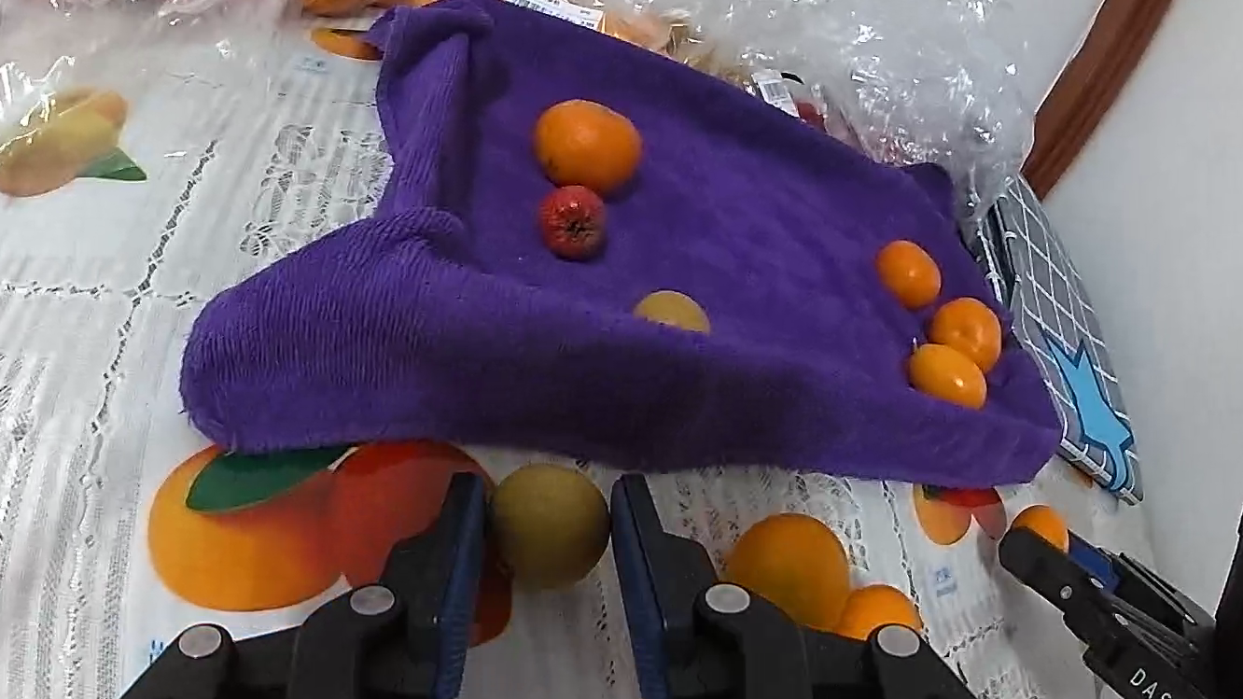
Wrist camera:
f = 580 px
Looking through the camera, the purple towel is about 22.7 cm away.
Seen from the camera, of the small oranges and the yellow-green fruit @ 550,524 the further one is the small oranges.
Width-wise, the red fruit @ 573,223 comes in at 2.1 cm.
